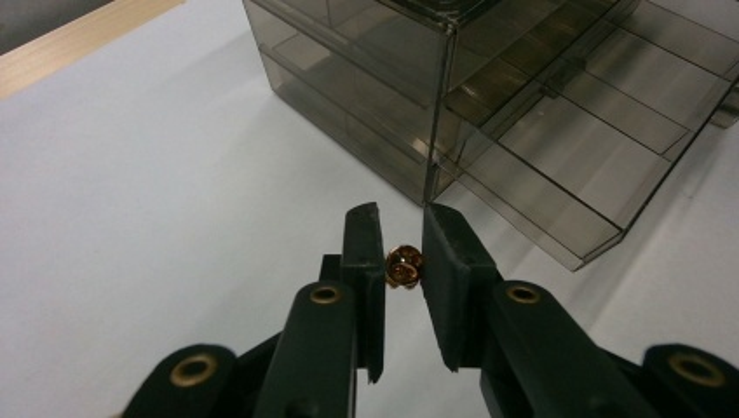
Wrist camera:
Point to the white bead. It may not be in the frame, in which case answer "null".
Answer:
null
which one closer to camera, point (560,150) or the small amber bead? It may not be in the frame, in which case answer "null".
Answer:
small amber bead
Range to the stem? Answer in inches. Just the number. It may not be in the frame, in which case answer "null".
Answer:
null
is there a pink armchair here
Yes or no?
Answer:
no
